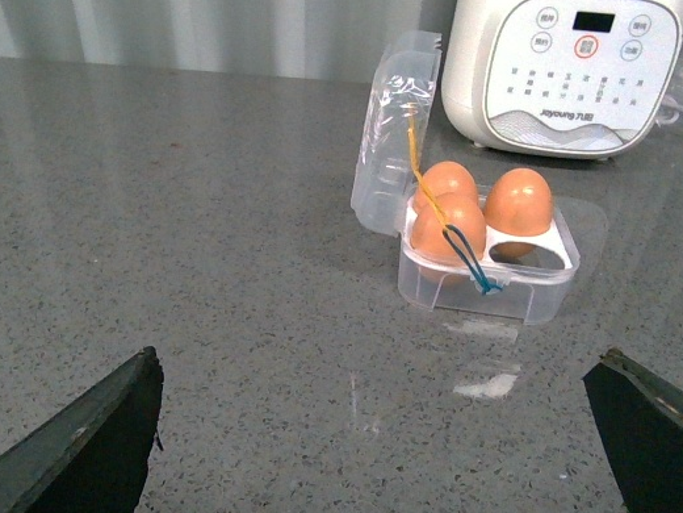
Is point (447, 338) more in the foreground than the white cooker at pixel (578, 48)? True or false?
True.
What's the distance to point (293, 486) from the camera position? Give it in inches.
8.2 in.
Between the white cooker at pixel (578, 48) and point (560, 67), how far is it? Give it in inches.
0.8 in.
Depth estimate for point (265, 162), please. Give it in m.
0.483 m.
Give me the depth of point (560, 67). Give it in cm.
45.5 cm.
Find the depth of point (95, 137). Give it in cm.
51.1 cm.
